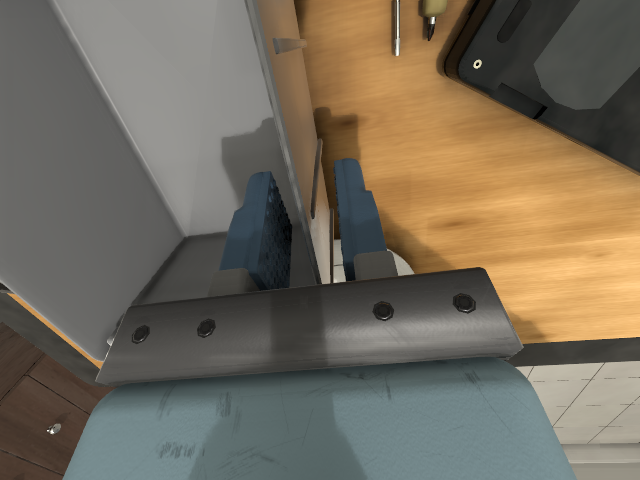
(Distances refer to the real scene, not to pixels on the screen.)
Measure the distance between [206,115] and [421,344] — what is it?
0.669ft

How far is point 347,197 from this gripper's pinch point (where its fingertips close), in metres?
0.036

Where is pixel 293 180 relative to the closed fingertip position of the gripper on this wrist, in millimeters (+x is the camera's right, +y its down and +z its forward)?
(-4, 0, -39)

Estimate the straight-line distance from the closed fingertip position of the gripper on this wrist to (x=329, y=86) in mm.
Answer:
100

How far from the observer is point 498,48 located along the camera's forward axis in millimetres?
143

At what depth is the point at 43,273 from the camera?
0.142 metres

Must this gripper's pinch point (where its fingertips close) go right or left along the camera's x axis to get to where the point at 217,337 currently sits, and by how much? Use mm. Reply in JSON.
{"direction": "left", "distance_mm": 20}

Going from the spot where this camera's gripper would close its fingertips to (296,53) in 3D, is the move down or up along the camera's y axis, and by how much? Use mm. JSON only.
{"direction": "up", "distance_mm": 73}

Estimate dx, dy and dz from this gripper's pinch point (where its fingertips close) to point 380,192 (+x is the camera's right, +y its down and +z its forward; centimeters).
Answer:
(5.6, -2.0, 9.9)

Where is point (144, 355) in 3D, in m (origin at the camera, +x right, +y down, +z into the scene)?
(-0.042, 0.028, 0.065)

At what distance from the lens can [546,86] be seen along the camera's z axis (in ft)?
0.498

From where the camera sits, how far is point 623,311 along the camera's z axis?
30.2 cm

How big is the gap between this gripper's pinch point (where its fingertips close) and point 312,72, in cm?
10.3

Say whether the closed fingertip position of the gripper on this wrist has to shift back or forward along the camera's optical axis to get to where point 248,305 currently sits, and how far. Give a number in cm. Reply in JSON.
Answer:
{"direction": "back", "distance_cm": 6.1}

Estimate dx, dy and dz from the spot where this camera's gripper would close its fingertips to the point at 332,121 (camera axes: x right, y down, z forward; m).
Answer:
(0.014, -0.066, 0.067)

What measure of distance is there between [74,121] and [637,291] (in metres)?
0.513

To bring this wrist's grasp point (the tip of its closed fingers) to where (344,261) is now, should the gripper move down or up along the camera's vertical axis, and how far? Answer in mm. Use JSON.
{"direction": "down", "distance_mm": 27}

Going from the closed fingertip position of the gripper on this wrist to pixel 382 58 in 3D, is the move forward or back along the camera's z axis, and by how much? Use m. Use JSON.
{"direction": "forward", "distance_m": 0.043}

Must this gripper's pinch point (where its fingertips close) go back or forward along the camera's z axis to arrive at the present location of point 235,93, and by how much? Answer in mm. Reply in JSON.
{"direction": "forward", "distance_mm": 55}

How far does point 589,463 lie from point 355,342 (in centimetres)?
279.1
